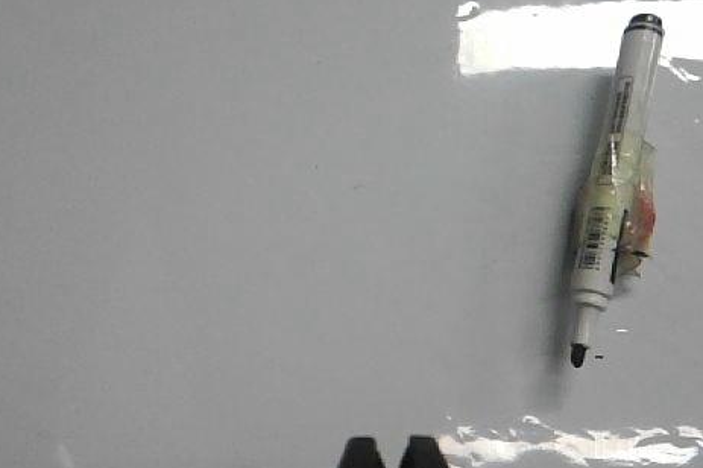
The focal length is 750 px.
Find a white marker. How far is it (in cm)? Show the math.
Location: (606, 210)
Opposite edges: (605, 308), (632, 16)
Apparent size = √((632 − 605)² + (308 − 16)²) = 293 px
Actual size ≈ 11.3 cm
Distance from the camera = focal length × actual size ÷ apparent size = 750 × 11.3 ÷ 293 = 28.9 cm
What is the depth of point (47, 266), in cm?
28.1
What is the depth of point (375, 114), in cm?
30.2
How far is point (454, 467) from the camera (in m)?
0.265
